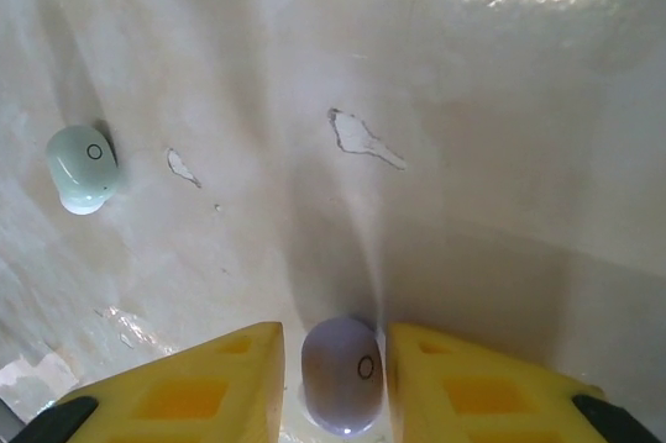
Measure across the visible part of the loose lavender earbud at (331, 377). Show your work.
Real span ≈ 1.5 cm
Opposite edges: (303, 379), (382, 374)
Apparent span = √((382 - 303)² + (379 - 374)²) = 79 px
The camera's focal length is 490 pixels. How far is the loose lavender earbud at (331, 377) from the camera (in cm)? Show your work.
Depth = focal length × real span / apparent span = 490 × 1.5 / 79 = 9.3 cm
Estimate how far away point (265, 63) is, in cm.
9.3
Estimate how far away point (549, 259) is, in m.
0.072
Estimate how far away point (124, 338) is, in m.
0.163
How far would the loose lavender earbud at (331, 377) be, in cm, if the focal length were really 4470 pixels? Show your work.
Depth = focal length × real span / apparent span = 4470 × 1.5 / 79 = 84.9 cm
